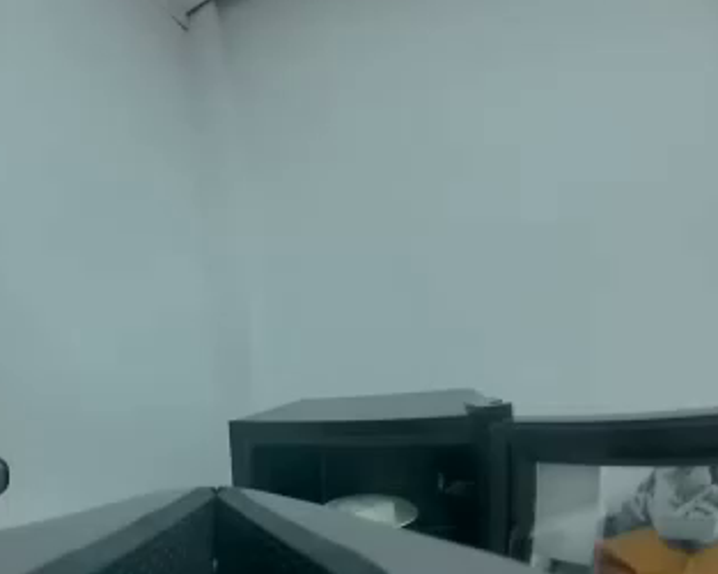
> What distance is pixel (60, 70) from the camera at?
22.8 in.
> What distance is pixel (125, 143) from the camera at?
30.8 in.
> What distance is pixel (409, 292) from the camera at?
37.2 in.
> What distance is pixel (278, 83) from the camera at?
44.9 in.
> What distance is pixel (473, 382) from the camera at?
34.7 in.
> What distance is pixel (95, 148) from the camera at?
26.4 in.
